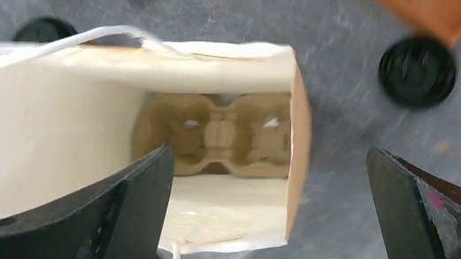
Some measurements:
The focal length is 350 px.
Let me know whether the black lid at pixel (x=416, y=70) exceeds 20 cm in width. no
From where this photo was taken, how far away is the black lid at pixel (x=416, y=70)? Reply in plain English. The black lid at pixel (x=416, y=70) sits 42.7 cm from the camera.
